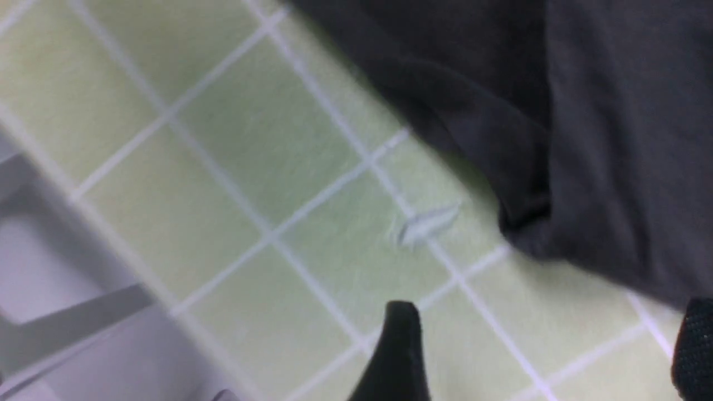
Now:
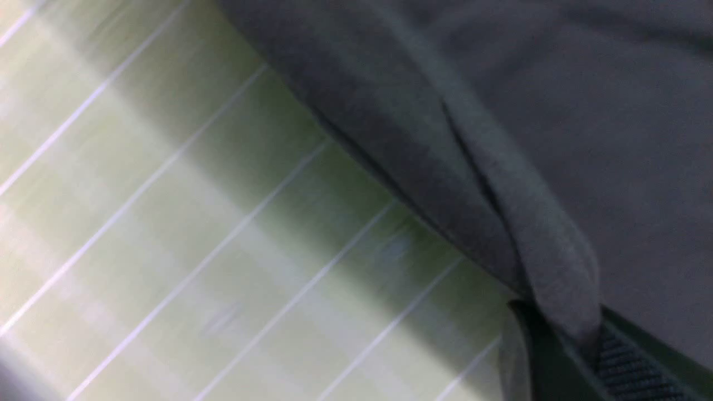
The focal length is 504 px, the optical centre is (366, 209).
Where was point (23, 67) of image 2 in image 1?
out of view
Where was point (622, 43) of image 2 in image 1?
out of view
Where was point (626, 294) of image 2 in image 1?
out of view
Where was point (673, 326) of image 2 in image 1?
out of view
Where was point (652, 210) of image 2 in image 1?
out of view
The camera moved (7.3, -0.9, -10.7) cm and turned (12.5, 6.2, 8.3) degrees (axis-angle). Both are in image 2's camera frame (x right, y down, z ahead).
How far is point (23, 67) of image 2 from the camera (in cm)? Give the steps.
Match in image 1: out of view, so can't triangulate
Estimated depth ≈ 24.7 cm
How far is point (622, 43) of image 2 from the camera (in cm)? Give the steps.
Match in image 1: out of view, so can't triangulate
Estimated depth ≈ 26.3 cm
